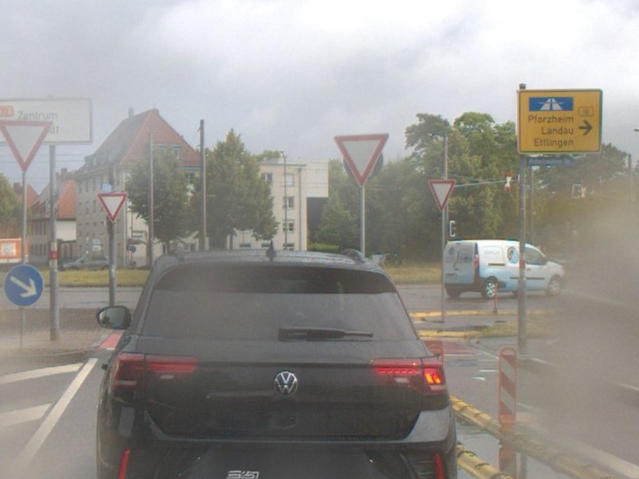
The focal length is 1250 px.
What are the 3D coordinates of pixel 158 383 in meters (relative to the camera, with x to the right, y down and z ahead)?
(-0.74, 0.63, 5.65)

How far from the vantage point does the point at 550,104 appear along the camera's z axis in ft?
75.2

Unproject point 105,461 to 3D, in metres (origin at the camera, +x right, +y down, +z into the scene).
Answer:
(-0.97, 0.96, 5.57)

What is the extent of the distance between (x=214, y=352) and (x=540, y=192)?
6.11 metres

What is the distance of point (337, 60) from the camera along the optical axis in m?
18.2

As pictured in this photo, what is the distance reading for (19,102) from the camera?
2179 cm

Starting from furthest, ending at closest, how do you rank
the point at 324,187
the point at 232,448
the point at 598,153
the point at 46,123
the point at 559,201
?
the point at 598,153
the point at 46,123
the point at 324,187
the point at 559,201
the point at 232,448

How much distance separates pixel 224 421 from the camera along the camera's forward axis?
5.66 meters

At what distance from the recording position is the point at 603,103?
23.0m

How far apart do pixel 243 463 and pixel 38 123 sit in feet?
56.1

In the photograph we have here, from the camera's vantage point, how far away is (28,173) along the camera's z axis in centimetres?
1786

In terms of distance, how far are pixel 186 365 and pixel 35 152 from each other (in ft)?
41.7

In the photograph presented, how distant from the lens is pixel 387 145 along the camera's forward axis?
722 inches

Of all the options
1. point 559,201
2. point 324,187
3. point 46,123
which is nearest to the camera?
point 559,201

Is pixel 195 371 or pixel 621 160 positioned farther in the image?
pixel 621 160

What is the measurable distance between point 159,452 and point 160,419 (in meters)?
0.17

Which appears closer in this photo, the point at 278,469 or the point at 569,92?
the point at 278,469

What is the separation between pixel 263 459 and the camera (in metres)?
5.53

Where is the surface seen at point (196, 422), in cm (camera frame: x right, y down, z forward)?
(-56, 79, 565)

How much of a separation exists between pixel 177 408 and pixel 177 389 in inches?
3.3

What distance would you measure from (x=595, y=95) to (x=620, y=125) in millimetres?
692

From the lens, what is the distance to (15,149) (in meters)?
17.8

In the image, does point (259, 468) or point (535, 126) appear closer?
point (259, 468)
